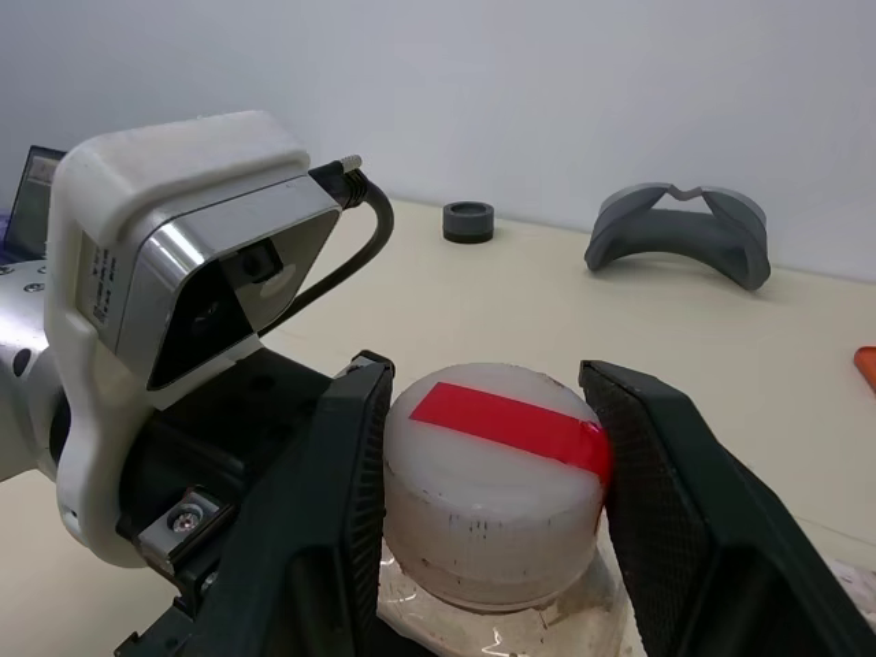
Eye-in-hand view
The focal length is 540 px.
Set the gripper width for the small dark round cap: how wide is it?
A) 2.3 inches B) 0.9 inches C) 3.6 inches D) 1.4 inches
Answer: A
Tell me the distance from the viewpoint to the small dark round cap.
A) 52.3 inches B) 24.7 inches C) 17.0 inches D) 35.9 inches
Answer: B
